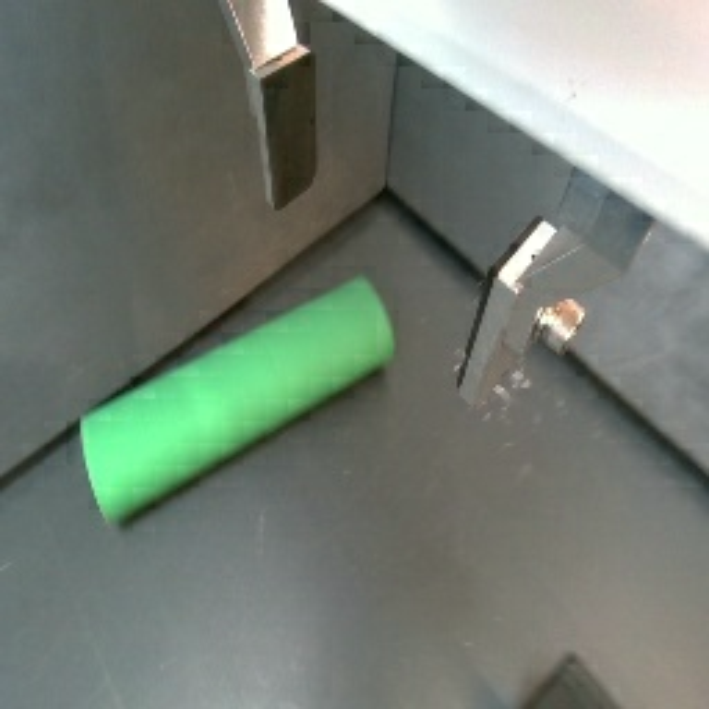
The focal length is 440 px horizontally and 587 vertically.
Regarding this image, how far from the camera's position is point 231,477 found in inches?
8.49

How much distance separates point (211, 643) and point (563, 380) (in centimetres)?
21.1

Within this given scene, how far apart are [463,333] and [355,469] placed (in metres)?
0.10

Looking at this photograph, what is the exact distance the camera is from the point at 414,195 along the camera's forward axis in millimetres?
301

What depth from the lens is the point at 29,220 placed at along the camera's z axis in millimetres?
203

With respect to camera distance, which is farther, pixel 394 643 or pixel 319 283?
pixel 319 283

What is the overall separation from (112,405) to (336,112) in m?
0.19

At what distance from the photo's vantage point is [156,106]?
0.23 meters

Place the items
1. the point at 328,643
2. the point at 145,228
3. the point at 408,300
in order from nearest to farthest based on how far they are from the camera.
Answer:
the point at 328,643 < the point at 145,228 < the point at 408,300

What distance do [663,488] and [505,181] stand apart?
0.16 m

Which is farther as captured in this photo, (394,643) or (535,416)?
(535,416)

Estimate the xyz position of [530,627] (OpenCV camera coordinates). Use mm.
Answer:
(81, 89, 189)

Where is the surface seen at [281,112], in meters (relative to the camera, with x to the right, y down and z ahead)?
(-0.020, -0.057, 0.135)

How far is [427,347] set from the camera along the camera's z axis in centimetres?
25.7

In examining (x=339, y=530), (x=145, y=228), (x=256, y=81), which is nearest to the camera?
(x=256, y=81)

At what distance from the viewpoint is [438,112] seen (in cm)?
29.4

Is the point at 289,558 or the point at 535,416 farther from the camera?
the point at 535,416

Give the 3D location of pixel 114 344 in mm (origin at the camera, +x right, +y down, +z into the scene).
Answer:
(-121, -5, 225)

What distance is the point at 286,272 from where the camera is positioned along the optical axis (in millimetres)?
280

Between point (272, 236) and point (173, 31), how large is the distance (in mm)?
97

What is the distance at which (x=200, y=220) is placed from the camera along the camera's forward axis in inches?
9.63

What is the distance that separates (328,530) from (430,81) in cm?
23.4

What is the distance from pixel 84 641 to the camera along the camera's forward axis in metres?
0.18
